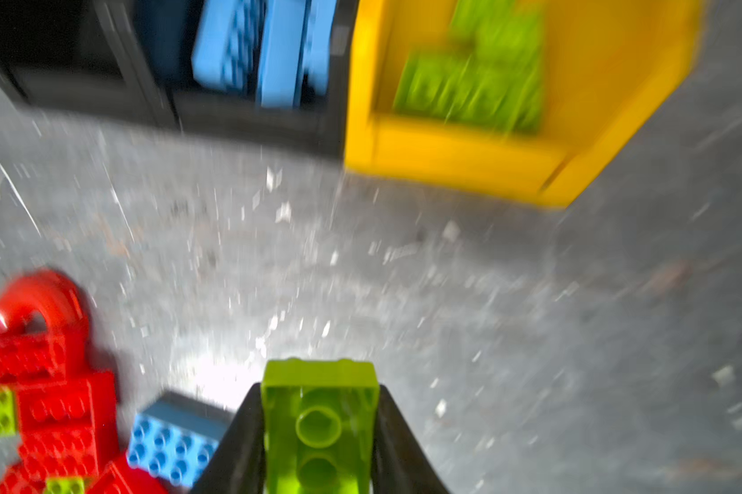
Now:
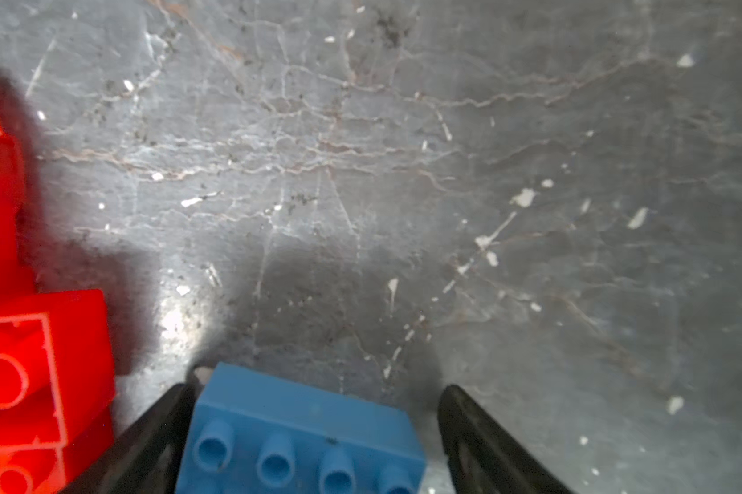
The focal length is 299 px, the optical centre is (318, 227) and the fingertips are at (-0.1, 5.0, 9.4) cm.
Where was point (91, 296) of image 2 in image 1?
[107, 374]
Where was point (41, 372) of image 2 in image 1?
[88, 403]
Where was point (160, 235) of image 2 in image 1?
[134, 347]
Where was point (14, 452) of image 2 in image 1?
[80, 433]
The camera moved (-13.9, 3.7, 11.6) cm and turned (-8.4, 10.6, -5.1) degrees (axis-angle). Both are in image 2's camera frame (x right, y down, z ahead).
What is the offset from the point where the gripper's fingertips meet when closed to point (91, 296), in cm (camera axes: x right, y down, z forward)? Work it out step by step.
Same point in image 1: (107, 374)
Lens distortion: small
With the camera's turn undone = (107, 374) rotated by (8.4, -10.6, 5.1) degrees = (15, 319)
Shift in x = 15 - 91 = -76 px
Pixels from centre = 15 - 318 = -303 px
Depth = (focal length · move right - pixels from centre · move ahead) / shift = (299 · (-13.9) - (-303) · 11.6) / (-76) = (-4156.1 - (-3514.8)) / (-76) = -641.3 / (-76) = 8.4 cm
Right of the camera ≈ -6.4 cm
Down from the camera ≈ 1.8 cm
Offset = (right, down, depth) - fingertips = (-6.4, 1.8, 8.4) - (-0.1, 5.0, 9.4) = (-6.3, -3.2, -1.0) cm
Between the fingers? no
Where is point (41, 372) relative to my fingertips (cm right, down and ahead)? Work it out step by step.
Same point in image 1: (88, 403)
Lens distortion: small, but non-square pixels can throw off triangulation
Depth by eye ≈ 7.5 cm
Right of the camera ≈ -7.0 cm
Down from the camera ≈ 3.4 cm
Offset = (right, down, depth) - fingertips = (-7.0, 3.4, 7.5) - (-0.1, 5.0, 9.4) = (-6.9, -1.6, -1.9) cm
Between the fingers? no
